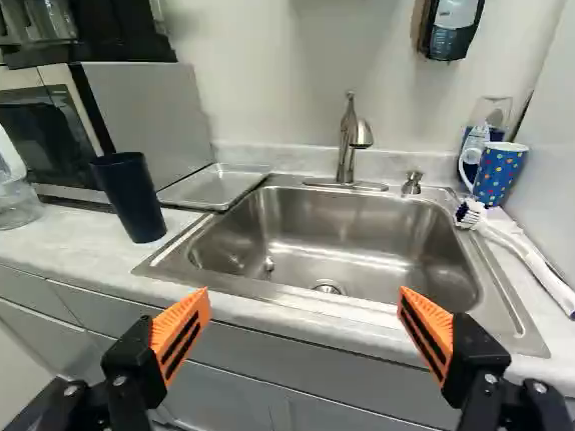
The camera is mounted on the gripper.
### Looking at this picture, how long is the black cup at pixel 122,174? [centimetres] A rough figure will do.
18 centimetres, roughly.

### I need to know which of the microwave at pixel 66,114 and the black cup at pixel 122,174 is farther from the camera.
Looks like the microwave.

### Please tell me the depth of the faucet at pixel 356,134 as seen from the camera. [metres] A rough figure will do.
Looks like 0.48 metres.

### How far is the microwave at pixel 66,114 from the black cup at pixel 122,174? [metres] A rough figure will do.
0.23 metres

